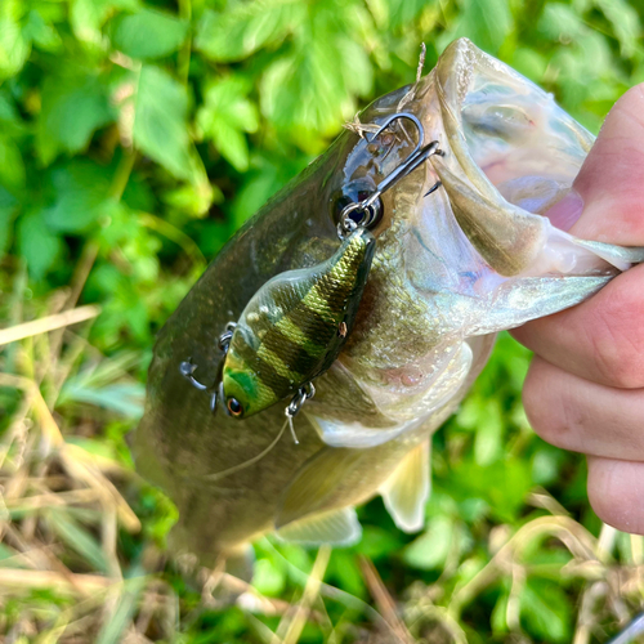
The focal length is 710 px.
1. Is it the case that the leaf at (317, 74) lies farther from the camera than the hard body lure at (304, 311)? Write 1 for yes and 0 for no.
1
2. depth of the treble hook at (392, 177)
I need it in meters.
about 0.142 m
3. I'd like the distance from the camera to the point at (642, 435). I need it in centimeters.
about 16.2 cm
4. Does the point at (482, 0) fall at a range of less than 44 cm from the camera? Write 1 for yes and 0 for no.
1
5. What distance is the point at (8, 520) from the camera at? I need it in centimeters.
about 32.9 cm
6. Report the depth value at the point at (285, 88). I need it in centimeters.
about 25.0 cm
